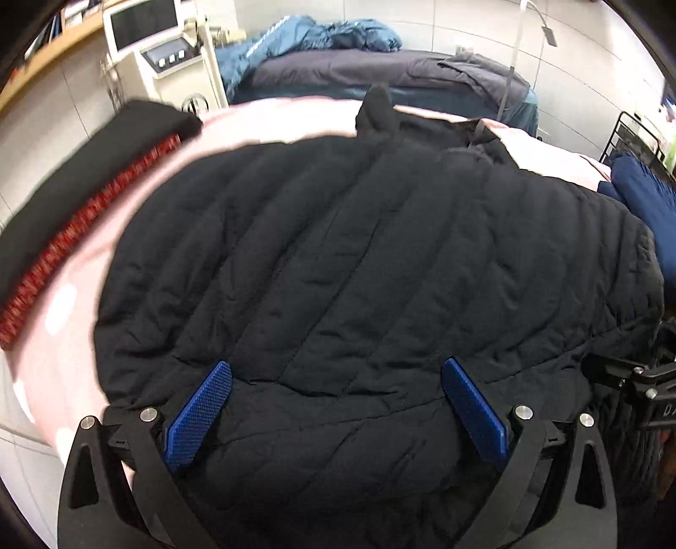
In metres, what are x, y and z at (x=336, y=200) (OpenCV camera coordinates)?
(-0.001, -0.037, 0.112)

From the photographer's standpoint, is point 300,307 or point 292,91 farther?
point 292,91

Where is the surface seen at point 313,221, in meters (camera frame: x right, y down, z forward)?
(-0.011, -0.027, 0.111)

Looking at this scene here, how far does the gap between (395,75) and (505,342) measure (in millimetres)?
875

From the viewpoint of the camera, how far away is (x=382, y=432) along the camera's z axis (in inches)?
3.46

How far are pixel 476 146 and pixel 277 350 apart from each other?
29.4 cm

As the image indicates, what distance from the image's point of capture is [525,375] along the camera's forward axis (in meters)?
0.09

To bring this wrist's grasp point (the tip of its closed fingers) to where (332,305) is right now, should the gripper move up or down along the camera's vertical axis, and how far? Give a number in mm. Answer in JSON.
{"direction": "up", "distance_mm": 26}

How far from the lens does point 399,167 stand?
0.12 metres

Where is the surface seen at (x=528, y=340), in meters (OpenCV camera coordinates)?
(0.091, 0.027, 0.097)

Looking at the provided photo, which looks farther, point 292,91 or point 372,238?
point 292,91

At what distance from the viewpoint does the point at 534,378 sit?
0.297ft

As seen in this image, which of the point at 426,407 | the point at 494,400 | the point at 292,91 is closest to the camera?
the point at 494,400

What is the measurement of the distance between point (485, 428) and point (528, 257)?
0.270 feet

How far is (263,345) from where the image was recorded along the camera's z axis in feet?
0.33

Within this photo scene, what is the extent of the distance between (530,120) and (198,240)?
3.394 ft

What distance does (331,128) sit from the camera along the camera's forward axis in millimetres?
297

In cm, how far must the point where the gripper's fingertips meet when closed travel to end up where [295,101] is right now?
48.1

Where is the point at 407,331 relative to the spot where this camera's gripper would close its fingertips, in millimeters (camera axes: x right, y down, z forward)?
(28, -16, -29)

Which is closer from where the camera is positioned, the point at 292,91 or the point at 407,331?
the point at 407,331

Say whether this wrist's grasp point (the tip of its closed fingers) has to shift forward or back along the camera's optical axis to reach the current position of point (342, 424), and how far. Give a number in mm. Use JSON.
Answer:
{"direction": "back", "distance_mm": 40}

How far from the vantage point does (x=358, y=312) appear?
0.332ft

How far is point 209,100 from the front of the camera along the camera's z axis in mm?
761

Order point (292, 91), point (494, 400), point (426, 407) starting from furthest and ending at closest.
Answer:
point (292, 91), point (426, 407), point (494, 400)

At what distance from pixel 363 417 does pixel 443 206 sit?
3.84 inches

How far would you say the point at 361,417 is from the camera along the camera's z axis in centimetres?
9.3

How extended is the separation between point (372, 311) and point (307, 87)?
3.464ft
